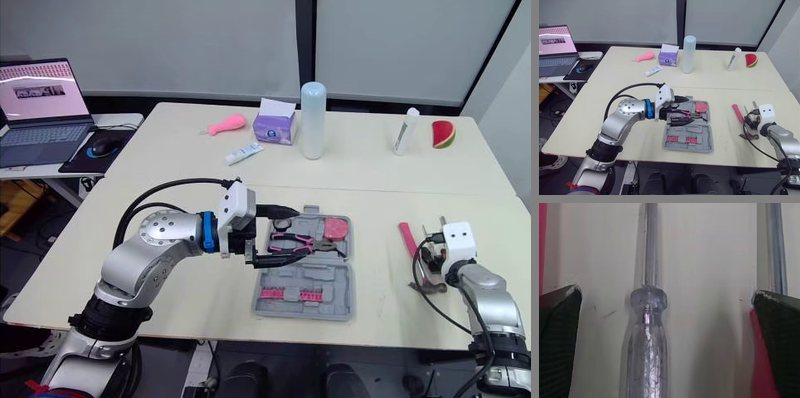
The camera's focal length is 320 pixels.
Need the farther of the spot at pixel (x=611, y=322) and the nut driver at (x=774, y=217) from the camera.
the nut driver at (x=774, y=217)

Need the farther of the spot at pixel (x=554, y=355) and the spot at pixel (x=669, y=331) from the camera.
the spot at pixel (x=669, y=331)

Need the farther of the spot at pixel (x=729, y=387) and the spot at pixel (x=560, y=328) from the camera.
the spot at pixel (x=729, y=387)

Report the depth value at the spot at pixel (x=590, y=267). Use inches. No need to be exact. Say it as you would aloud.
four inches

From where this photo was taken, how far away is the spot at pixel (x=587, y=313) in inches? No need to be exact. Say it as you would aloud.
four inches

